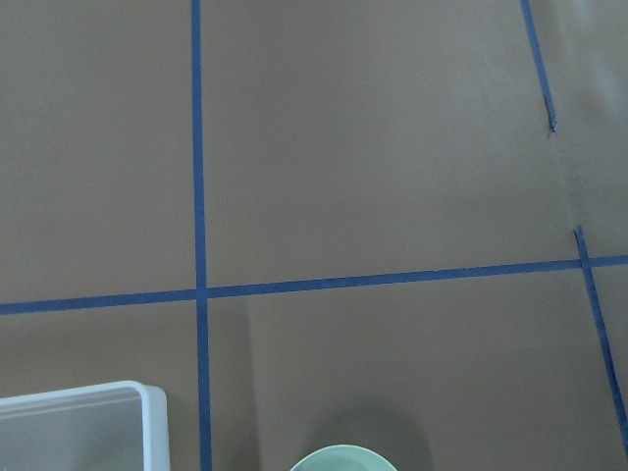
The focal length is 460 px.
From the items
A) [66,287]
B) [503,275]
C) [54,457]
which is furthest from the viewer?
[503,275]

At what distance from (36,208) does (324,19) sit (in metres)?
0.365

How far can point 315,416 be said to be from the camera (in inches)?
16.39

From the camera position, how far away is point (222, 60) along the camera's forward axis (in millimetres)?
496

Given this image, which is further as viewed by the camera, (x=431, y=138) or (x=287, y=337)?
(x=431, y=138)

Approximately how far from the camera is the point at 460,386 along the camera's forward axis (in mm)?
436

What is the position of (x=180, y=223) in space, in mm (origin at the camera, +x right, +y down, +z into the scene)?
(-132, -15, 447)

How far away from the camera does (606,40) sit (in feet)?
1.819

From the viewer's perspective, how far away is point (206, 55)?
495mm

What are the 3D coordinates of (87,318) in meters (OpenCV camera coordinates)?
(-0.207, 0.073, 0.417)

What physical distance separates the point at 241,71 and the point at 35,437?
40.0 centimetres

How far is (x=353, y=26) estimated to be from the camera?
1.717 feet

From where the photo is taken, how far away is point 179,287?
43.2 cm

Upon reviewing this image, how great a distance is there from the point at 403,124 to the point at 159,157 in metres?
0.261

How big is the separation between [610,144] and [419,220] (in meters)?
0.250

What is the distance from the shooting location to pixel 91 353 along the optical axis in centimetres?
41.0

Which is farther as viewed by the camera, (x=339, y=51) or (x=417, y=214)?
(x=339, y=51)

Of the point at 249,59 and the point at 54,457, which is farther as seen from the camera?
the point at 249,59

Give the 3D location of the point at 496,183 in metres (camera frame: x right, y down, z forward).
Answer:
(0.196, -0.060, 0.493)

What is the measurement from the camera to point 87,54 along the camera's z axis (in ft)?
1.579

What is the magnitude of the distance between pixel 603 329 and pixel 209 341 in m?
0.395

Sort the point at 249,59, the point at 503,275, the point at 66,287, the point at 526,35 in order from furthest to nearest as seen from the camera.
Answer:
the point at 526,35
the point at 249,59
the point at 503,275
the point at 66,287

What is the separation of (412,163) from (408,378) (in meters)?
0.221
